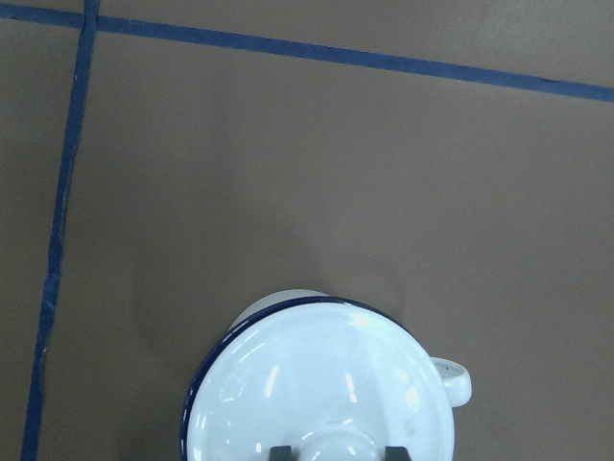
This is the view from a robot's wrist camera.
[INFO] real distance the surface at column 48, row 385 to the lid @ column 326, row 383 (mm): 196
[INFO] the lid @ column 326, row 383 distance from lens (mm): 180
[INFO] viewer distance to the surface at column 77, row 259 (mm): 278
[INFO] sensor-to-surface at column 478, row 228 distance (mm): 289
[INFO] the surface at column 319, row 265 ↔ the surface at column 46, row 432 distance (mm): 198
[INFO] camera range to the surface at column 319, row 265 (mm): 284
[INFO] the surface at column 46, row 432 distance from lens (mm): 274
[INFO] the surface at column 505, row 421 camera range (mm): 288
